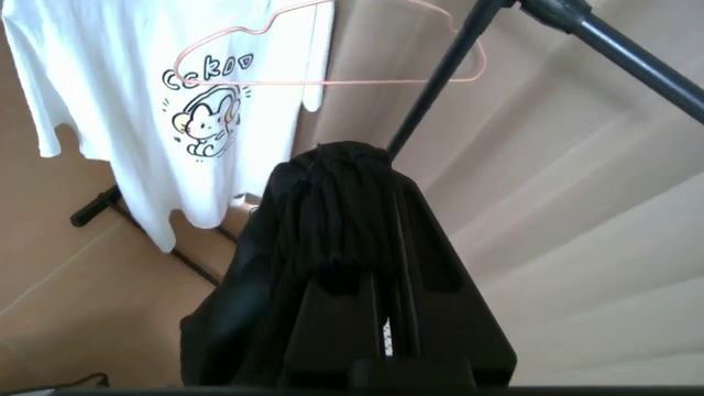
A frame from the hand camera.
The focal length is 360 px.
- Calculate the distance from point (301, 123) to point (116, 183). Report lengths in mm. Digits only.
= 867
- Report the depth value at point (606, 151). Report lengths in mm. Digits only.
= 581
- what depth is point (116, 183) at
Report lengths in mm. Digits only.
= 1298
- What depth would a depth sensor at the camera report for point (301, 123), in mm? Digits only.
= 868
